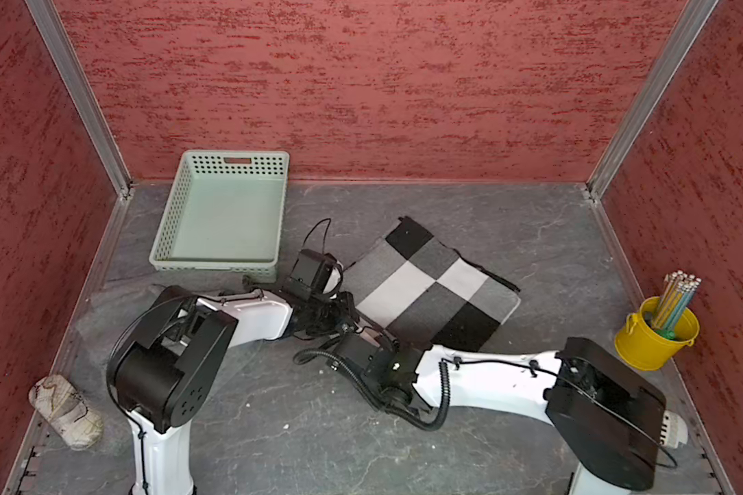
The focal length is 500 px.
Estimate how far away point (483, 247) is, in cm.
111.8
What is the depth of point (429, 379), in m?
0.598
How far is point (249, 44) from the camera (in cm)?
96.9
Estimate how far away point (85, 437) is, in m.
0.820
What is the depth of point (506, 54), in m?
0.990
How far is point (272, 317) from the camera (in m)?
0.683
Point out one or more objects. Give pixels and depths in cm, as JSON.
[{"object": "colored pencils bundle", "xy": [678, 289], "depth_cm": 84.8}, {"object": "crumpled beige rag", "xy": [70, 414], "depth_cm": 83.8}, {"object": "pale green plastic basket", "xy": [223, 211], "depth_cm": 119.6}]
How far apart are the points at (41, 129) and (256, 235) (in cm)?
47.2
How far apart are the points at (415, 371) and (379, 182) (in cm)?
70.8
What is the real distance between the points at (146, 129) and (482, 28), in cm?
75.7
